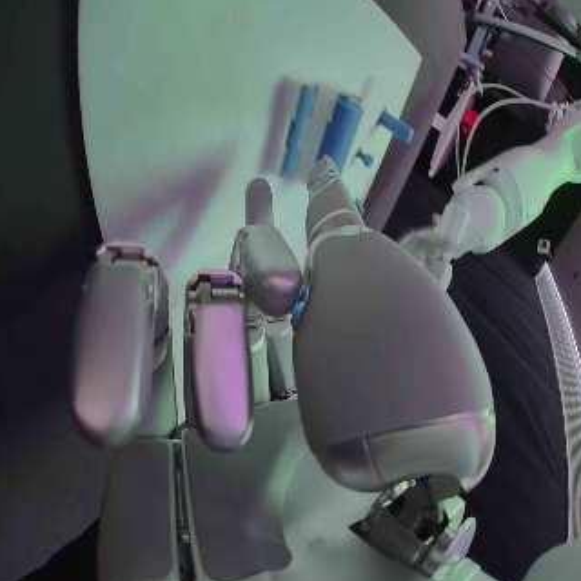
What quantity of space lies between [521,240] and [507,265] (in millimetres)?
381

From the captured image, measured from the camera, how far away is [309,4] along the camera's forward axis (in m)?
0.100

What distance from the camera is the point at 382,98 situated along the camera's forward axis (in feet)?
0.750

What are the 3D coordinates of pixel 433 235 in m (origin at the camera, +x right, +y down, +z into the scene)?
(0.229, -0.067, 0.348)

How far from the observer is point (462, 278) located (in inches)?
57.78

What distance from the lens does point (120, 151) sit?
0.082m

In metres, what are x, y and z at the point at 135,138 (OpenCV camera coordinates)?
(-0.067, -0.049, 0.084)

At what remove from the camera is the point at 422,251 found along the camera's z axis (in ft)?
1.189

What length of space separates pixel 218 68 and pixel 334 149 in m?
0.098

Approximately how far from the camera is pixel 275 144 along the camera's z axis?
0.152m

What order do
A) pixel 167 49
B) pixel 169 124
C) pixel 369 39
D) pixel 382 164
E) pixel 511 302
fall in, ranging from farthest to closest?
pixel 511 302
pixel 382 164
pixel 369 39
pixel 169 124
pixel 167 49

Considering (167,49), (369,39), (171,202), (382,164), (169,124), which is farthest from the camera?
(382,164)

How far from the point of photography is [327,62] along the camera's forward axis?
0.456 feet

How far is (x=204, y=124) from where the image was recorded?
0.345 ft

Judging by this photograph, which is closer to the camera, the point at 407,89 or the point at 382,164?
the point at 407,89

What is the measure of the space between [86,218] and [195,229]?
6.5 centimetres

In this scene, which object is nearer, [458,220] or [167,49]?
[167,49]

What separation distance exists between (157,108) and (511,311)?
90.79 inches

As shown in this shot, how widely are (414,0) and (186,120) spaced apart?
26.7cm

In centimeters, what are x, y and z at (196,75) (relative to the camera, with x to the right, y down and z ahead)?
(-4.3, -7.5, 8.7)

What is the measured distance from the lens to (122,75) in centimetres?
6.4

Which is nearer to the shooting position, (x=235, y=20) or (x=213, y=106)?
(x=235, y=20)

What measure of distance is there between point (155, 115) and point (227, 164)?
0.053 m
